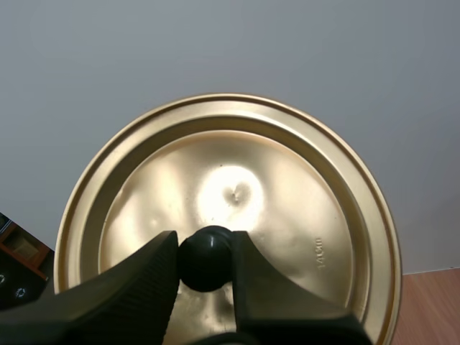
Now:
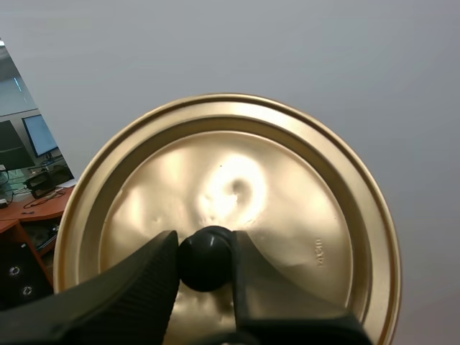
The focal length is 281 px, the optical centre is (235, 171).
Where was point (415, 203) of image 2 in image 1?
[406, 99]
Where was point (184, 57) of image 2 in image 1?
out of view
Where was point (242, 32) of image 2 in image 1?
out of view
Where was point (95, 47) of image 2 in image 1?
out of view
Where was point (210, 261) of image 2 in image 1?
moved
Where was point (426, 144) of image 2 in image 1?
out of view
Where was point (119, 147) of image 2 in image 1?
moved
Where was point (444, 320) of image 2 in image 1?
[437, 230]
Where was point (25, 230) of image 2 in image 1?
out of view
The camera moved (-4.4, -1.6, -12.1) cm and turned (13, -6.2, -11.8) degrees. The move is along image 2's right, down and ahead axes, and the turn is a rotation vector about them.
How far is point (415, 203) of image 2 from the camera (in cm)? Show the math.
Same point in image 1: (406, 99)
Lens distortion: small
With the camera's turn undone = (406, 99) rotated by (-13, 6.2, 11.8) degrees = (452, 202)
Parallax in x = 452 − 415 = 37 px
Pixels from centre = 452 − 235 = 217 px
Depth = (focal length × move right − pixels from centre × move ahead) / parallax = (281 × (-4.4) − 217 × (-12.1)) / 37 = (-1236.4 − (-2625.7)) / 37 = 1389.3 / 37 = 37.5 cm
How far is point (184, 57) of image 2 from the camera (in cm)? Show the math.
Same point in image 1: out of view, so can't triangulate
Estimated depth ≈ 35.1 cm
